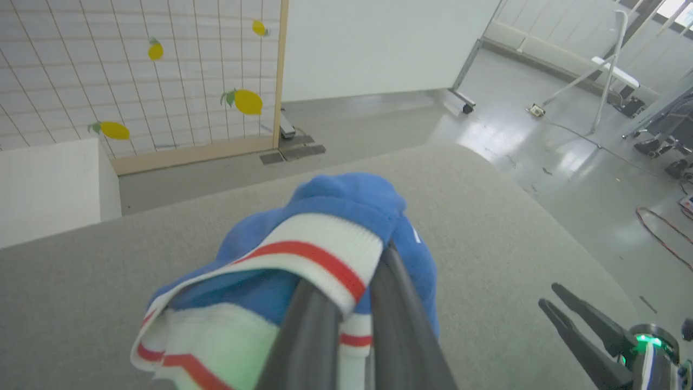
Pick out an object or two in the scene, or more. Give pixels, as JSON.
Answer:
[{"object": "garment", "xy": [335, 200]}]

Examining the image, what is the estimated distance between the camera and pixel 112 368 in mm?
205

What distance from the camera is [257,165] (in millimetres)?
905

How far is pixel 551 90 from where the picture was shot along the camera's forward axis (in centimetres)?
209.1

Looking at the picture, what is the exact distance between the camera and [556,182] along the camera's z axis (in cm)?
121.0

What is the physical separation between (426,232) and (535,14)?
10.102ft

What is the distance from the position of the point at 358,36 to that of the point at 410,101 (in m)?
0.565

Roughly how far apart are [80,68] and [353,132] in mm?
874

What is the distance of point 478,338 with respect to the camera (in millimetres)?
301

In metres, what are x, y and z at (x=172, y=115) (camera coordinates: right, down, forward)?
(-0.464, -0.186, 0.701)

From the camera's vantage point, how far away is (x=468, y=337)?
299 millimetres

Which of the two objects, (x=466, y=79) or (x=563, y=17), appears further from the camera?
(x=563, y=17)

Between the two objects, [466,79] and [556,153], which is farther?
[466,79]

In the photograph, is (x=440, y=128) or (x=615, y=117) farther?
(x=615, y=117)

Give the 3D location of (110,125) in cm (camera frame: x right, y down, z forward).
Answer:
(-58.6, -14.6, 63.8)

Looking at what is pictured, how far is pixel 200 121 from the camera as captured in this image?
75.4 centimetres

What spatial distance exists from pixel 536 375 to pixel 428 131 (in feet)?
3.770

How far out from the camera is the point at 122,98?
60.8 centimetres
